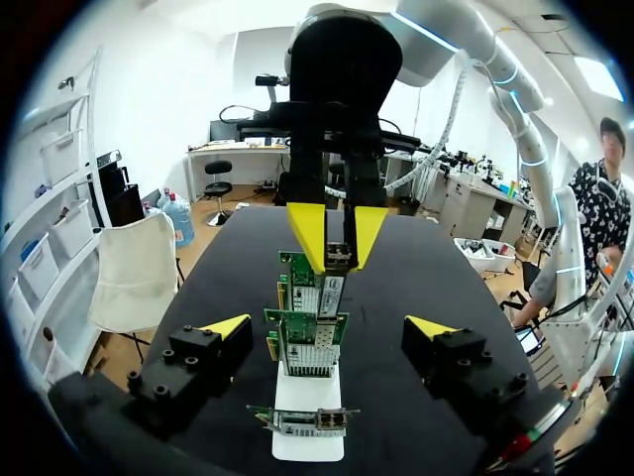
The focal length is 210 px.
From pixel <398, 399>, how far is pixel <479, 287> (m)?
0.354 m
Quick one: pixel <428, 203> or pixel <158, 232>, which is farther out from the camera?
Pixel <428, 203>
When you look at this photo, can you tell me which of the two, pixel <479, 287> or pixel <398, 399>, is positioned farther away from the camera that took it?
Pixel <479, 287>
